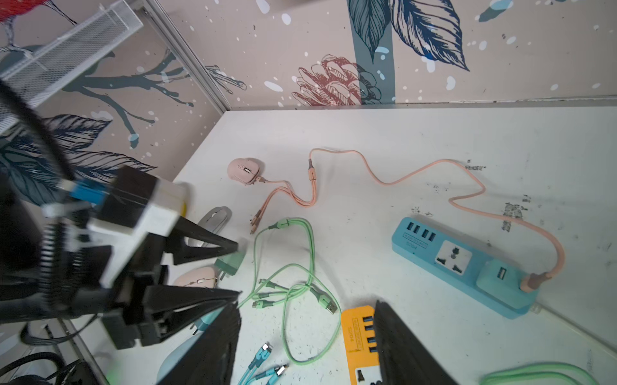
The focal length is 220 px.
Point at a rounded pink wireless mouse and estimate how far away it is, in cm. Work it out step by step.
Location: (243, 171)
Endpoints: (244, 158), (244, 185)
Size in the image = 185 - 158 = 27 px
Real size: about 6.8 cm
Distance from the camera = focal length * real size / size in the image = 220 * 6.8 / 27 = 55.4 cm
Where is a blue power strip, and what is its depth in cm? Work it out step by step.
Location: (431, 249)
Endpoints: (453, 286), (475, 248)
Size in the image = sqrt((475 - 453)^2 + (286 - 248)^2) = 44 px
Real size: about 5.5 cm
Distance from the camera = focal length * real size / size in the image = 220 * 5.5 / 44 = 27.5 cm
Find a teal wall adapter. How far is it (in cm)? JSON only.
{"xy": [500, 280], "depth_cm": 22.2}
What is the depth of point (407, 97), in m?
0.53
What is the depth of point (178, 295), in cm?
18.9
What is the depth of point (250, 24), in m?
0.56
